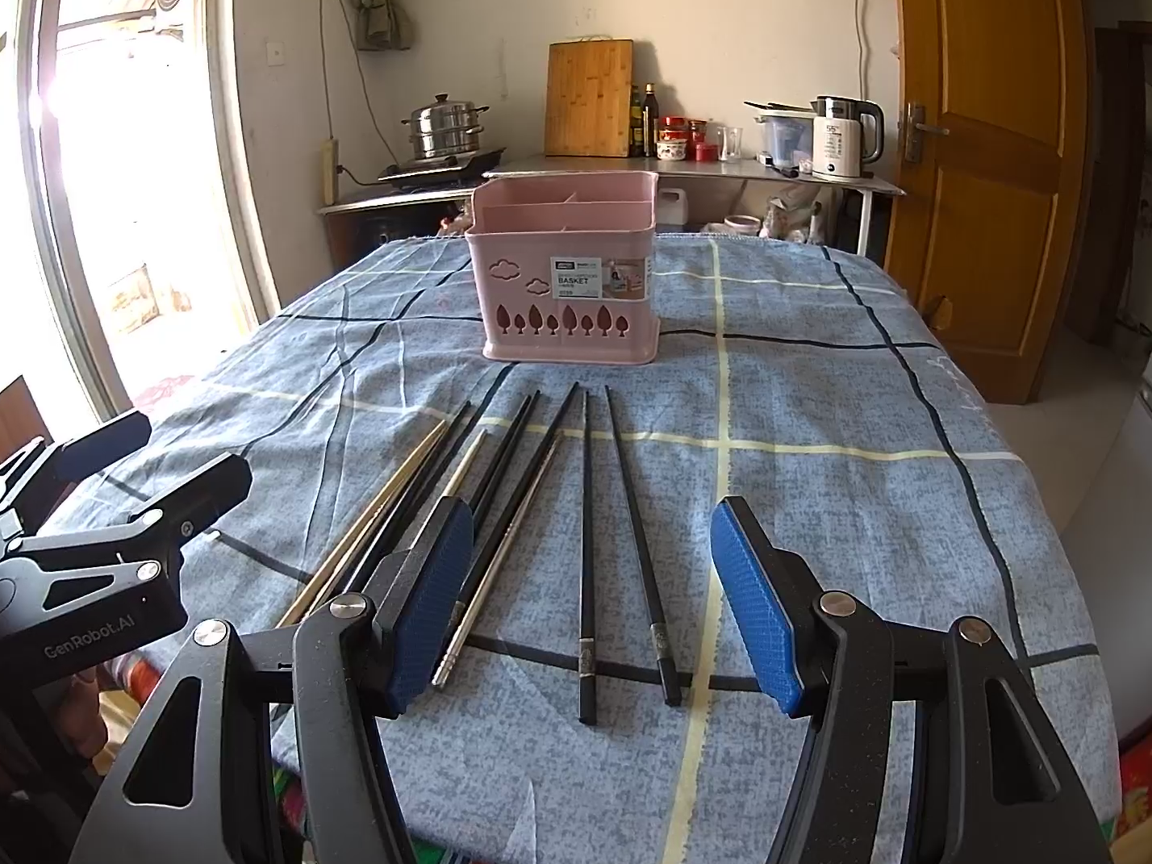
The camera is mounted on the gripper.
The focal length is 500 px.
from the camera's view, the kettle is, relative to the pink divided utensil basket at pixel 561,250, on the right.
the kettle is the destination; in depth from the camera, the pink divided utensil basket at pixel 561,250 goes farther
